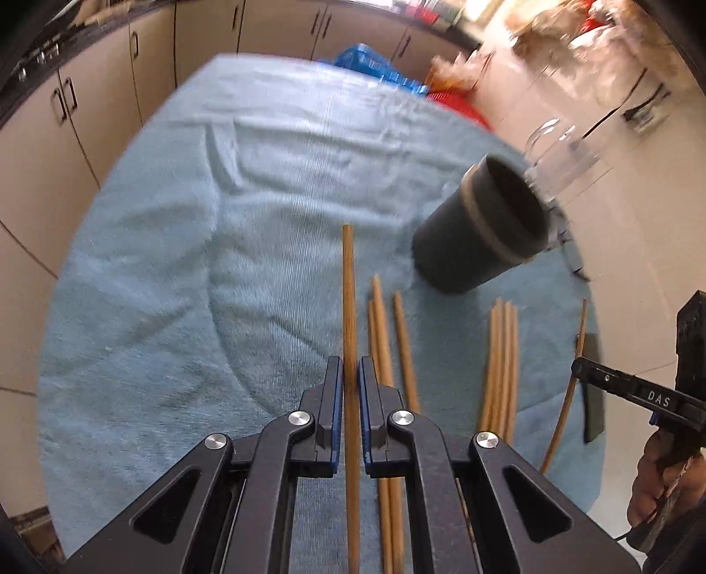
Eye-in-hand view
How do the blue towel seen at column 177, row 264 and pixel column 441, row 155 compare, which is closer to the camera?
blue towel seen at column 177, row 264
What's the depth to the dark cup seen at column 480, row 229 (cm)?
15.7
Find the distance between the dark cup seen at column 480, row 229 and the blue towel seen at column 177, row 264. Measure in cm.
20.6
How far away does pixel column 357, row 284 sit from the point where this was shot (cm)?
20.2
